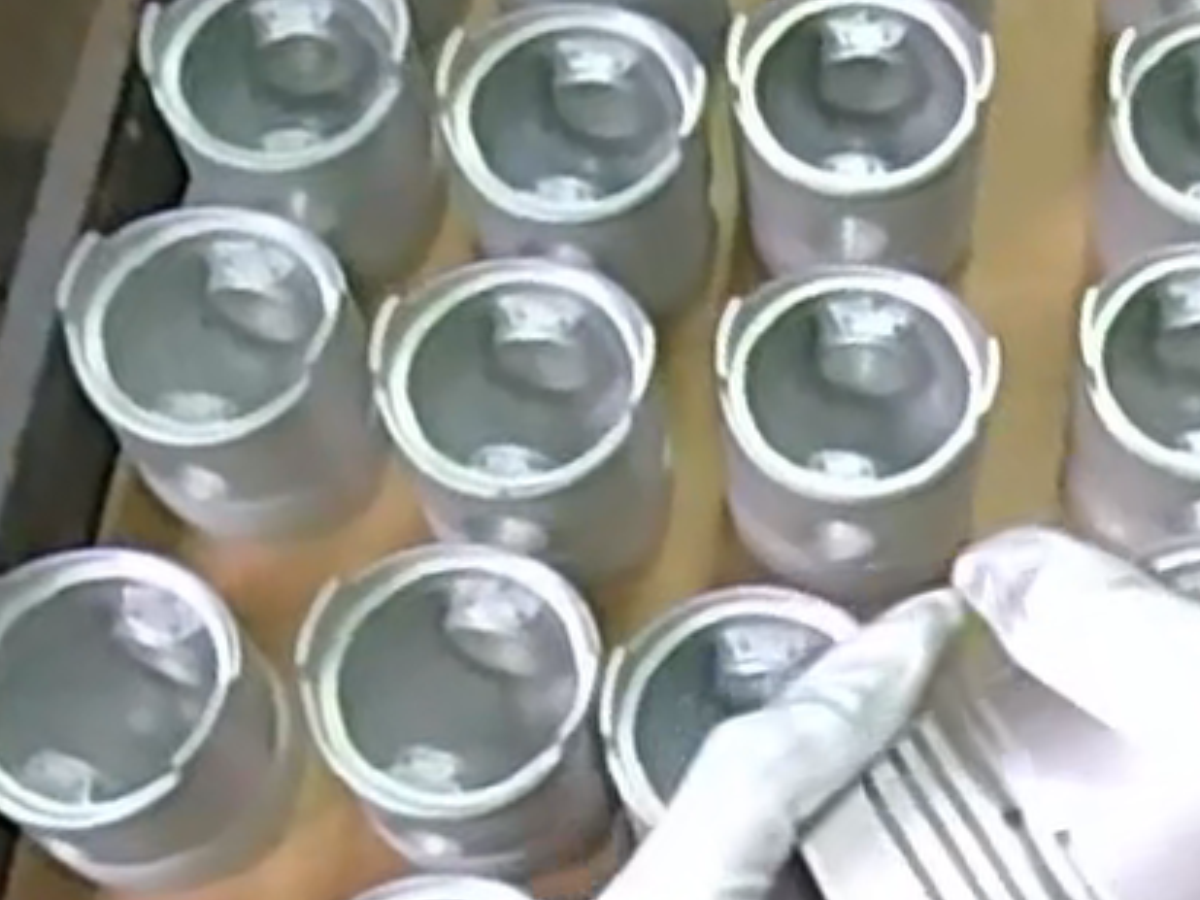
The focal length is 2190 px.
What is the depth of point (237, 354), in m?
0.687
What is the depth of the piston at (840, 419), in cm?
71.2
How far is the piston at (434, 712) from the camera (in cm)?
66.9
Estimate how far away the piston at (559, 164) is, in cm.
74.5
